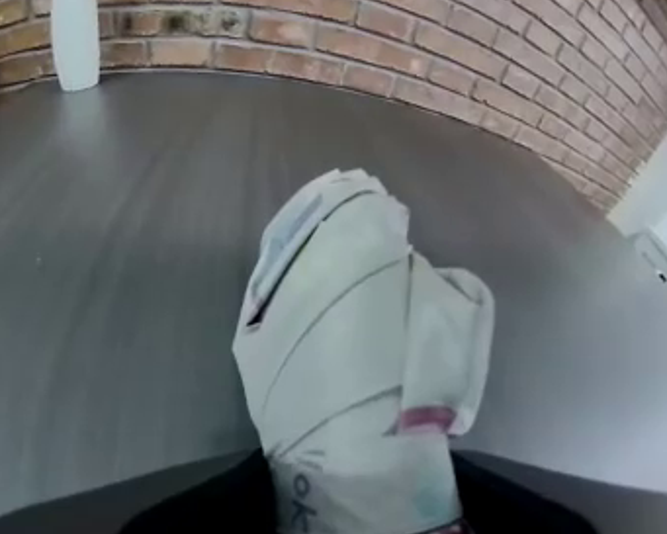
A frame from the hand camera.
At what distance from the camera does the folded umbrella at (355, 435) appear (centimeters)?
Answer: 6.3cm
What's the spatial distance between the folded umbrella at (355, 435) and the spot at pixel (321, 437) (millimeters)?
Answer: 9mm
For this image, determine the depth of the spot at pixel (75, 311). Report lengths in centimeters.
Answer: 12.3cm
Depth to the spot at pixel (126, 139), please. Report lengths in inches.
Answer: 10.2in
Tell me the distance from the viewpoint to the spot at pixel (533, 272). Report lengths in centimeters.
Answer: 24.3cm
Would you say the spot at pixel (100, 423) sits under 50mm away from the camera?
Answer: no
